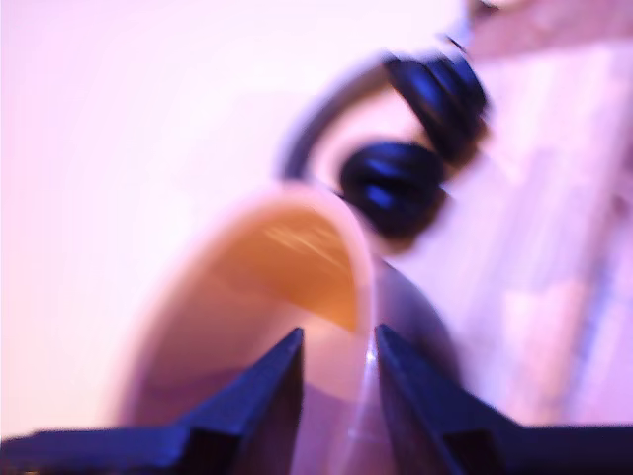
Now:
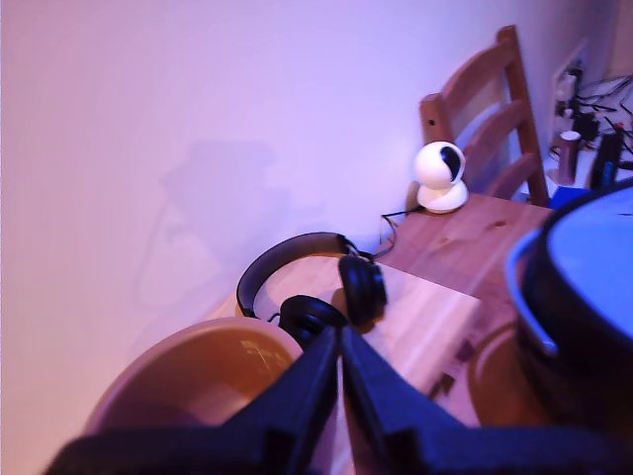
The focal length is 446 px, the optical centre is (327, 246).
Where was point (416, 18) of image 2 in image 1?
out of view
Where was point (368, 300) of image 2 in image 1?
[455, 113]
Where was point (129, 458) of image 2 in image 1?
on the gripper
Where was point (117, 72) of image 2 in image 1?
out of view
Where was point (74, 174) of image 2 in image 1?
out of view
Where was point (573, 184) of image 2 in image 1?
out of view
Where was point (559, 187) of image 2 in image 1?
out of view
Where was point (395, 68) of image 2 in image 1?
out of view
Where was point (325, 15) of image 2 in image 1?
out of view
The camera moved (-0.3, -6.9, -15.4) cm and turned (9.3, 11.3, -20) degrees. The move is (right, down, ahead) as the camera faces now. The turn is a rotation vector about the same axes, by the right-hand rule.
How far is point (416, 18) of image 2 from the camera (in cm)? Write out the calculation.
In image 1: out of view, so can't triangulate
Estimated depth ≈ 71.4 cm
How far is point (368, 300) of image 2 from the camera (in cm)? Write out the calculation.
In image 1: (455, 113)
Lens distortion: small
Corrected for the turn = (455, 113) rotated by (-9.3, -11.3, 20) degrees = (386, 225)
Shift in y = 225 - 300 = -75 px
Pixels from centre = 225 - 246 = -21 px
Depth = (focal length · move down - pixels from centre · move ahead) / shift = (446 · (-6.9) - (-21) · (-15.4)) / (-75) = (-3077.4 - 323.4) / (-75) = -3400.8 / (-75) = 45.3 cm
